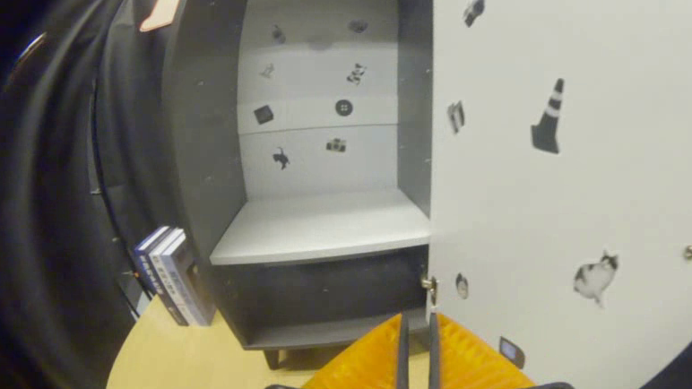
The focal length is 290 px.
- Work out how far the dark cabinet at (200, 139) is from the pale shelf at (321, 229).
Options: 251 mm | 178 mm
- 251 mm
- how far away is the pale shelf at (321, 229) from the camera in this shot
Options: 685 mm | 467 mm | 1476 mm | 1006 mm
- 467 mm
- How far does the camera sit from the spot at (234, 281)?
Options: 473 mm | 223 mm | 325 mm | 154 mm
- 473 mm
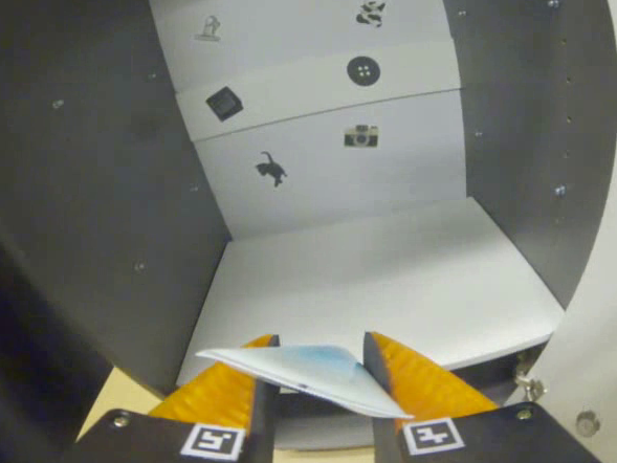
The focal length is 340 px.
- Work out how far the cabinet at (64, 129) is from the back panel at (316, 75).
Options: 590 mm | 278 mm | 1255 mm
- 278 mm
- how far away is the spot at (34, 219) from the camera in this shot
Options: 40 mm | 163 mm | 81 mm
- 163 mm
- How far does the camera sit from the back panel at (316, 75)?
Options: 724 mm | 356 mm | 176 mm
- 356 mm
